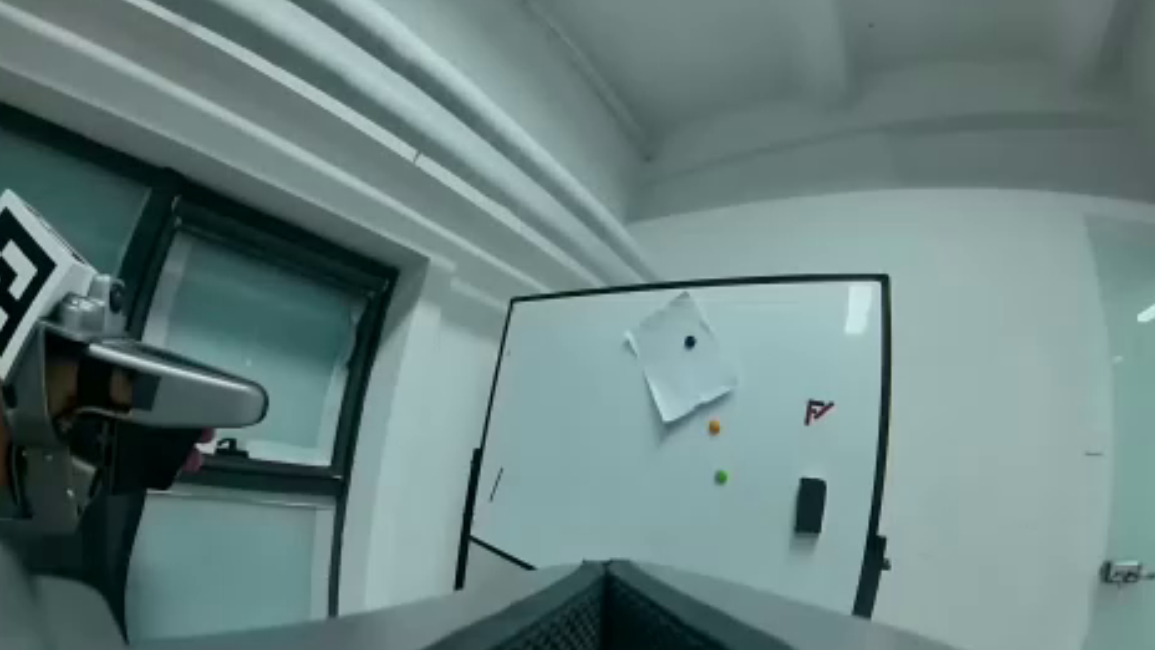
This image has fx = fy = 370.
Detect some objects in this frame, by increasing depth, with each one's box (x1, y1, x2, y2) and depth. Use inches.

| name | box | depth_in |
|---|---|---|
| black whiteboard eraser | [794, 478, 826, 535] | 27.9 |
| whiteboard | [465, 276, 891, 610] | 30.4 |
| white paper sheet | [625, 291, 737, 423] | 37.5 |

